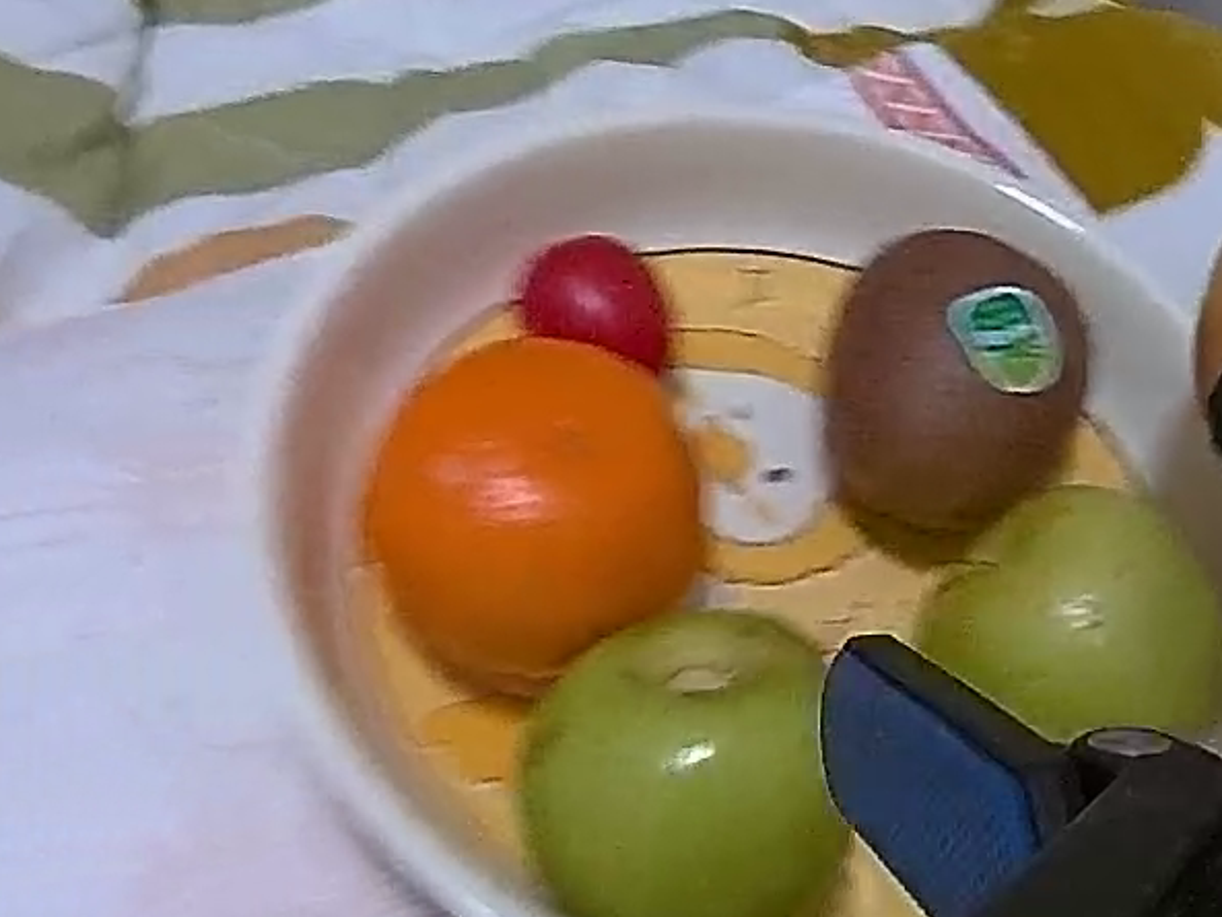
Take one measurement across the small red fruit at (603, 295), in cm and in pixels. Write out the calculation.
Physical span ≈ 2.9 cm
Edges: (525, 272), (667, 315)
Span in the image = sqrt((667 - 525)^2 + (315 - 272)^2) = 148 px
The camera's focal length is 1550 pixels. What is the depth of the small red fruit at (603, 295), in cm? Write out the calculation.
Distance from the camera = focal length * physical span / span in the image = 1550 * 2.9 / 148 = 30.4 cm
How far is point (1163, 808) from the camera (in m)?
0.089
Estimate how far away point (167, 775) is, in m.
0.251
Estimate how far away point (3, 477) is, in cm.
29.4
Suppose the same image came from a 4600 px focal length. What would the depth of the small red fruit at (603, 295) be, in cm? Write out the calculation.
Distance from the camera = focal length * physical span / span in the image = 4600 * 2.9 / 148 = 90.1 cm
